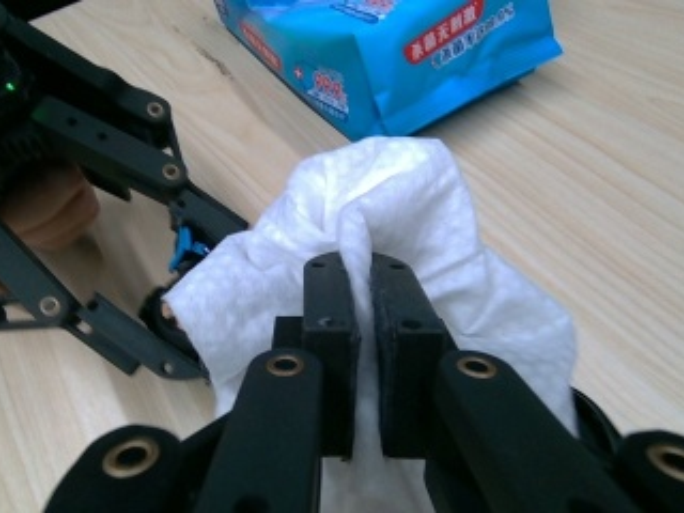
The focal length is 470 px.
Now find how far the crumpled white wipe @ <411, 201> is from point <302, 221>.

About 2.2 cm apart.

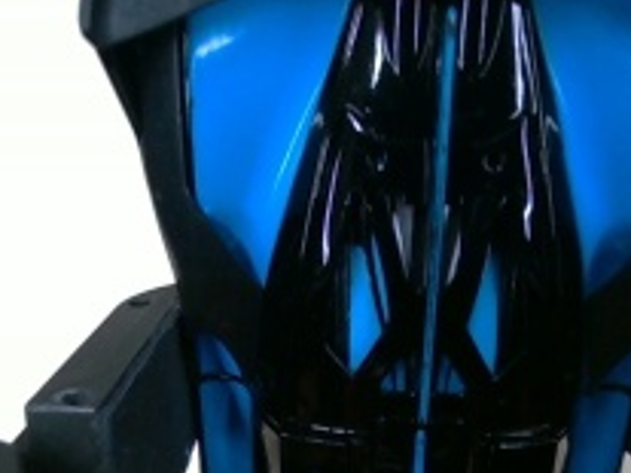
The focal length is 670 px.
Now find how far point <458, 205> is from the blue-and-black toy car @ <431, 291>.

About 0.9 cm apart.

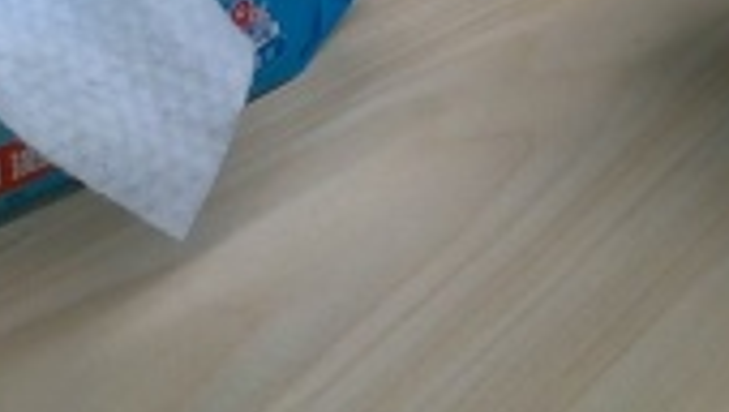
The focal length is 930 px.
Now find how far point <280, 203> is from point <568, 319>.

About 6.2 cm apart.

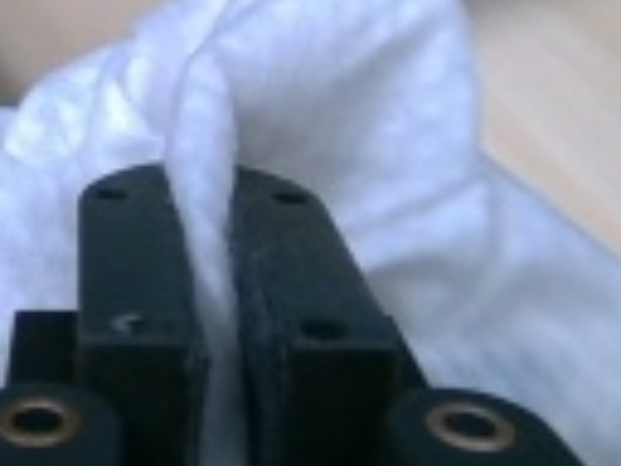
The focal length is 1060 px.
Now find how far point <477, 449> is from point <453, 419>.

About 0.4 cm apart.

